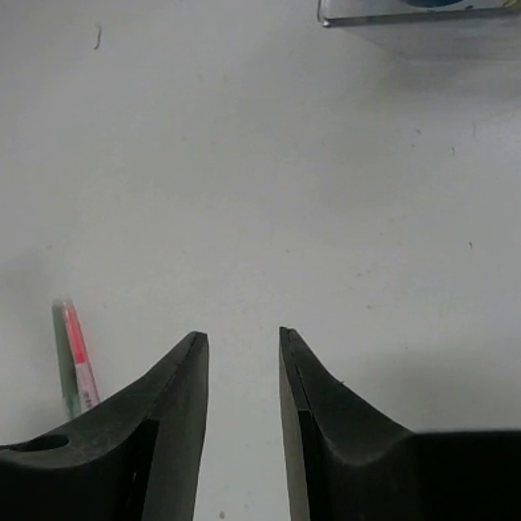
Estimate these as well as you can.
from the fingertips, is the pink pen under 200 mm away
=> nope
